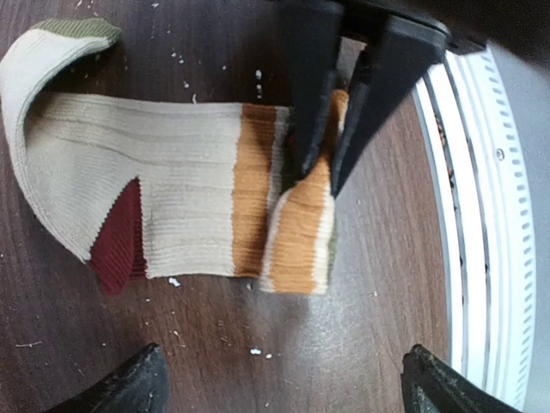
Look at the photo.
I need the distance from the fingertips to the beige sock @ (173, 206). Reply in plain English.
The gap is 7.9cm.
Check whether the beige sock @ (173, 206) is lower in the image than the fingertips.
No.
